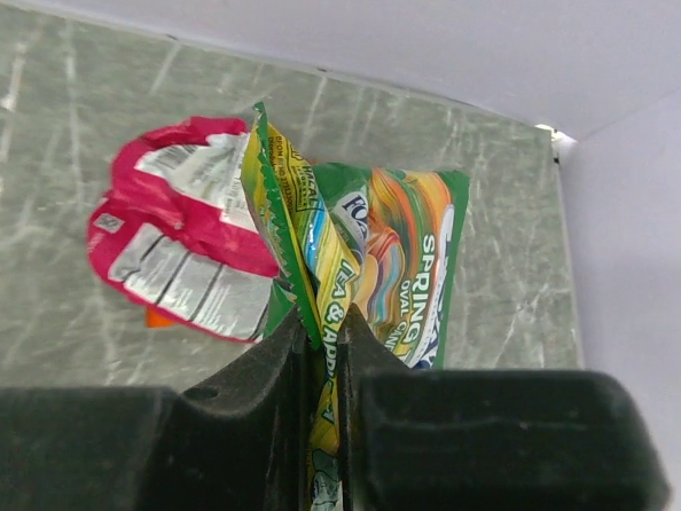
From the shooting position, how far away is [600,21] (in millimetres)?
407

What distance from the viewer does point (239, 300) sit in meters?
0.340

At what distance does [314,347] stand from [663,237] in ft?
1.769

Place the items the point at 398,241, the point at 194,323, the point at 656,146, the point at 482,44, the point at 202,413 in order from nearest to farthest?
the point at 202,413
the point at 398,241
the point at 194,323
the point at 482,44
the point at 656,146

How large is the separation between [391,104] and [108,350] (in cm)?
37.9

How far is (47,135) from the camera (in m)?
0.372

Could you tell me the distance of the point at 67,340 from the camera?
1.142 ft

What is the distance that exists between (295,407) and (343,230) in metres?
0.061

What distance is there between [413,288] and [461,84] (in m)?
0.415

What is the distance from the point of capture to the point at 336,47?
45.5 centimetres

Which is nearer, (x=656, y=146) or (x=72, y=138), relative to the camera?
(x=72, y=138)

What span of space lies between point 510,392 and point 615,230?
627 mm

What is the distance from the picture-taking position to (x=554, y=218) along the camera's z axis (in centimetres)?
57.4

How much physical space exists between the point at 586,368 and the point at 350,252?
558 millimetres

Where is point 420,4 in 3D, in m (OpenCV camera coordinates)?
(0.070, -0.222, 0.393)

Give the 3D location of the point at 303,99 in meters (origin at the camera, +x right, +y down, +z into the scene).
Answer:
(-0.039, -0.164, 0.470)

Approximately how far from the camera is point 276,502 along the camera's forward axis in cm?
7.2

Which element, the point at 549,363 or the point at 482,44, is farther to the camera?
the point at 549,363

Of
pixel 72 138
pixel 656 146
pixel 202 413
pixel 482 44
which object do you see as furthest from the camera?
pixel 656 146

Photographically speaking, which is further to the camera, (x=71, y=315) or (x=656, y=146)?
(x=656, y=146)

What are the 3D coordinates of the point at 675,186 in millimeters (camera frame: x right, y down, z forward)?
(377, -78, 497)

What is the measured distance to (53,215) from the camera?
1.188 feet

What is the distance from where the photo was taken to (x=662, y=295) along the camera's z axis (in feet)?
1.644
